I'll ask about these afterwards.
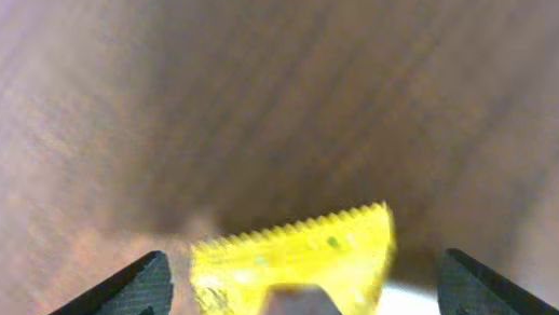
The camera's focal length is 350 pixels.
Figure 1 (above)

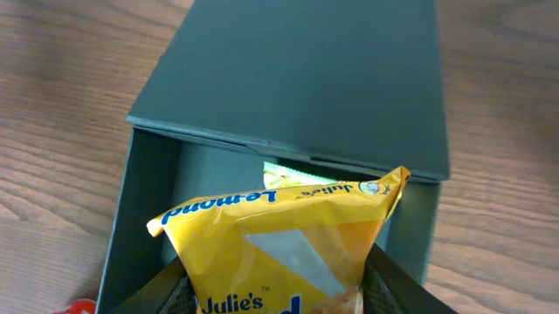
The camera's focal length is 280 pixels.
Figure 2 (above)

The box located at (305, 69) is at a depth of 20.0 centimeters.
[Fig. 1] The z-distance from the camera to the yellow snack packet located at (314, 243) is 9.2 centimeters.
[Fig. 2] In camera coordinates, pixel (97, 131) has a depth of 27.4 centimeters.
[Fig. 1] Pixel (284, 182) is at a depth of 10.5 centimeters.
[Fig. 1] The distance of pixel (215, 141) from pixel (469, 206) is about 7.5 centimeters.
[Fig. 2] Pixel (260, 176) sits 25.3 centimeters from the camera.
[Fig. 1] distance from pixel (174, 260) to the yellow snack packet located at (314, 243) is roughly 5.2 centimeters
